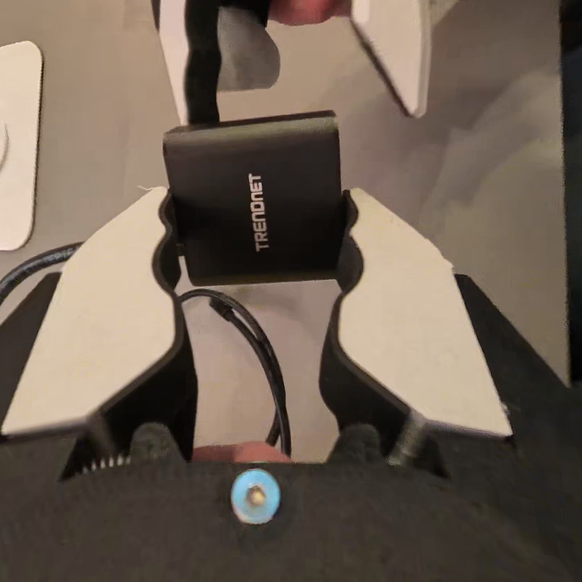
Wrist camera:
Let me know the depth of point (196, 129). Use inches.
approximately 4.2 in
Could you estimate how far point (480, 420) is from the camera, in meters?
approximately 0.068 m
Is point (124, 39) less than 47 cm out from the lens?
yes
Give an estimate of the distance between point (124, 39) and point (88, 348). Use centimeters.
approximately 37.9 cm
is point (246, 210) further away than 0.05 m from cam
yes
